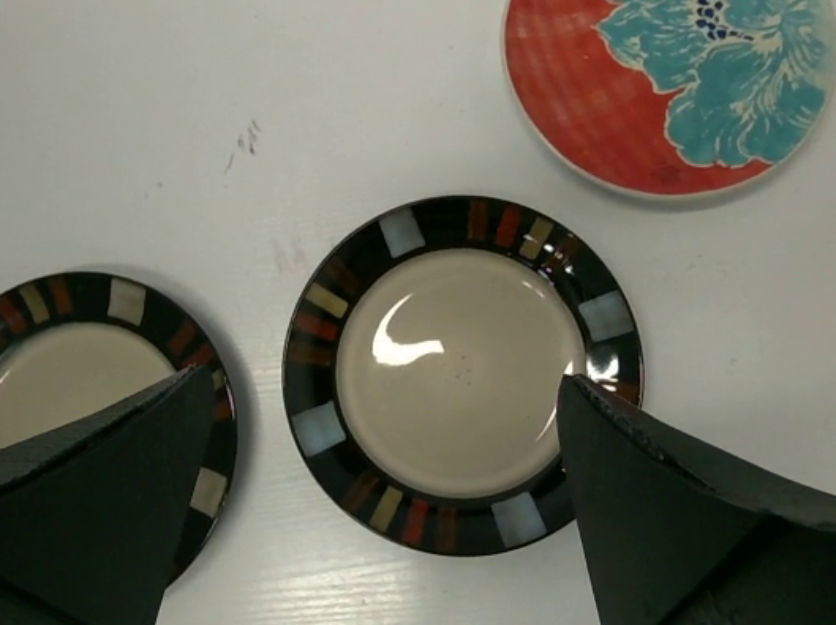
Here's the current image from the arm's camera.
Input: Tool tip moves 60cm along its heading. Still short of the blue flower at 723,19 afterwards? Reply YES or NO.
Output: NO
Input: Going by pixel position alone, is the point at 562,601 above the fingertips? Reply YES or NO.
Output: NO
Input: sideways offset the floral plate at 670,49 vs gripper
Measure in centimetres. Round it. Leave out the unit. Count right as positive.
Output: +18
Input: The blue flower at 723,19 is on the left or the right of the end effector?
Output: right
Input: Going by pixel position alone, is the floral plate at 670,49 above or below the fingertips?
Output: above
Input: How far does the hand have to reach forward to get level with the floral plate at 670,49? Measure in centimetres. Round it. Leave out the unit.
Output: 32
